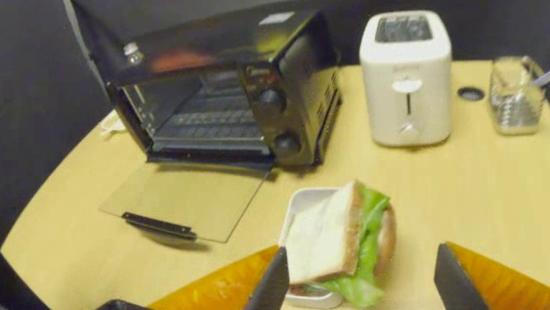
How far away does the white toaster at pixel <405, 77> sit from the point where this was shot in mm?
359 mm
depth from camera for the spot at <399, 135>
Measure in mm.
426 mm
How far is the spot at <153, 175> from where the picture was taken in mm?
570 mm
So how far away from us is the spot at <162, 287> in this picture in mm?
360 mm
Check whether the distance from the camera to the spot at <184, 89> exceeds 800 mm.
No
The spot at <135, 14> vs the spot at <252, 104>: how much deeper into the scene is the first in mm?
480 mm
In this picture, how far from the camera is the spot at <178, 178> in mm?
536 mm
